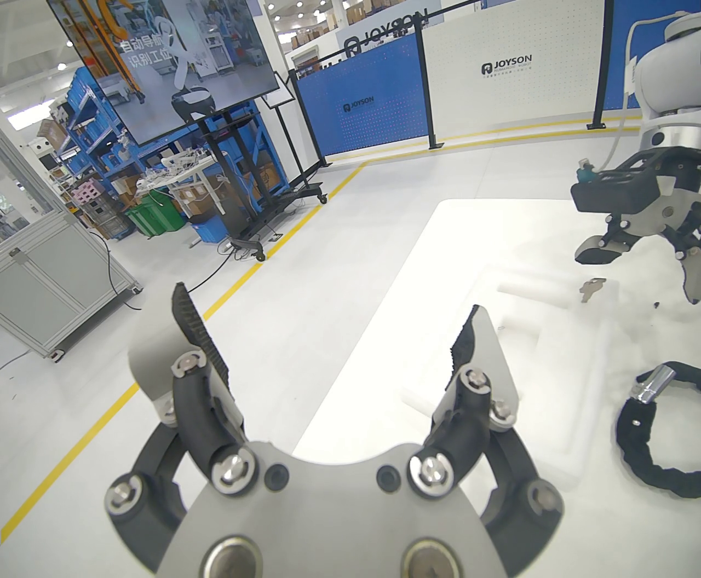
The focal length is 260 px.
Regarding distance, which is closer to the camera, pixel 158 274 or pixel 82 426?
pixel 82 426

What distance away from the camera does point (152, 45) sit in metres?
1.501

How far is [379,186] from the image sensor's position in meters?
2.539

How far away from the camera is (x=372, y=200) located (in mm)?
2360

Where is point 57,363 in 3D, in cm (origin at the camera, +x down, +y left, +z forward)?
(56.9, 224.3, 195.7)

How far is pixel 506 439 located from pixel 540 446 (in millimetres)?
257

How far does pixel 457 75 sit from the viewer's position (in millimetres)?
2346

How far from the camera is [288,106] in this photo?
10.161 feet

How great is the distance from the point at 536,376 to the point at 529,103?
3.081 metres

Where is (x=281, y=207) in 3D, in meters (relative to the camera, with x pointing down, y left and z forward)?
(-0.865, 0.532, 2.616)

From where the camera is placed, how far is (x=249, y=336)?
1.487 meters

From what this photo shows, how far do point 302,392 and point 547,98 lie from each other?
3.143 meters

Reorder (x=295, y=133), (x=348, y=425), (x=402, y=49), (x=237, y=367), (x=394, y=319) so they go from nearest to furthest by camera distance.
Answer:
(x=348, y=425), (x=394, y=319), (x=237, y=367), (x=402, y=49), (x=295, y=133)

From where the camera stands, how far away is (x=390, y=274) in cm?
150.2

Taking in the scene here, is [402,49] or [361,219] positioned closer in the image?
[361,219]

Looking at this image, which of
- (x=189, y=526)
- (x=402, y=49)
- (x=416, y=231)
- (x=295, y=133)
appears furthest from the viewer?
(x=295, y=133)

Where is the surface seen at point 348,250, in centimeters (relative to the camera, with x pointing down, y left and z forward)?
(-29.7, -9.6, 183.7)

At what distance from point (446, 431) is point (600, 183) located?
316mm

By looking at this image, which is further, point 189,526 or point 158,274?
point 158,274

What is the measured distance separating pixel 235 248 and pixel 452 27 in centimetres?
276.5

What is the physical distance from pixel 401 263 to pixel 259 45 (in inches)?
88.25

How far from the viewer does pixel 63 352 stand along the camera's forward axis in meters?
2.016

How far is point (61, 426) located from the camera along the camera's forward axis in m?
1.402
